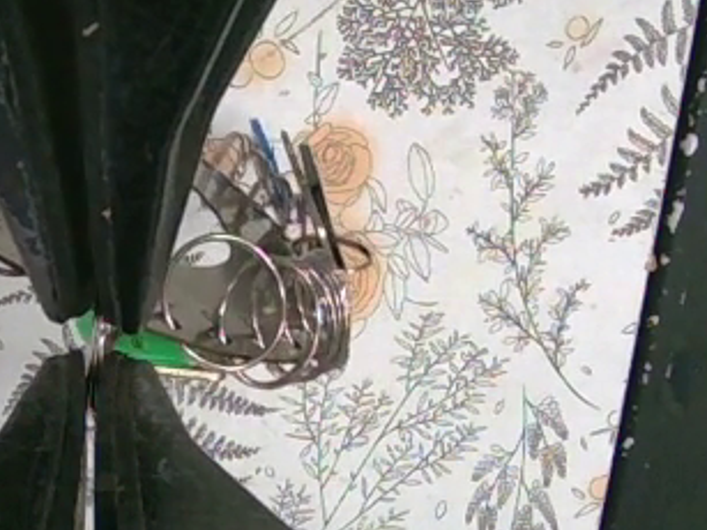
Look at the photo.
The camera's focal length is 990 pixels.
pixel (537, 404) z distance from camera (metres) = 0.393
pixel (307, 127) camera distance (metres) = 0.344
further back: pixel (157, 521) or pixel (394, 360) = pixel (394, 360)
sensor-to-pixel (93, 14) distance (metres) = 0.087
